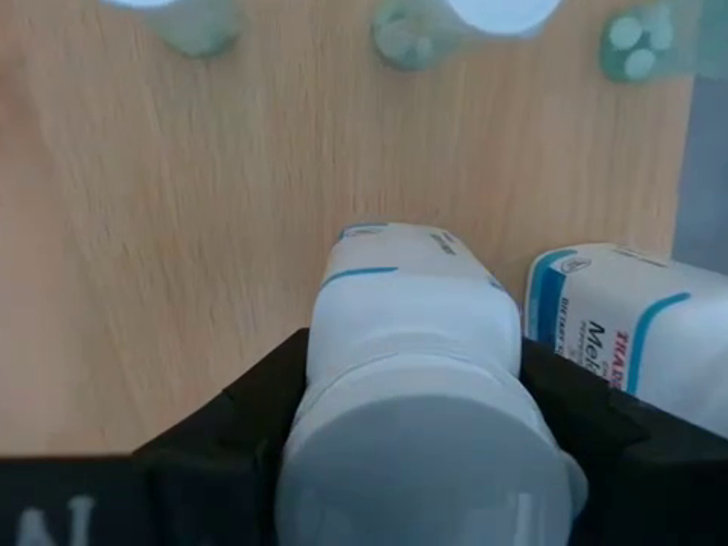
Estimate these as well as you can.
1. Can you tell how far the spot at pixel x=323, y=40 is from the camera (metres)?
0.137 metres
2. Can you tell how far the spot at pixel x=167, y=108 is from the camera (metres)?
0.134 metres
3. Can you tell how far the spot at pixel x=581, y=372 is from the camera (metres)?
0.084 metres
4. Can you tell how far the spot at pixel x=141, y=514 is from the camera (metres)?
0.037 metres
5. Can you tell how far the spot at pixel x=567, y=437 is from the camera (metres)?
0.071 metres
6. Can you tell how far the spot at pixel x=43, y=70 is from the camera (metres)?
0.126 metres
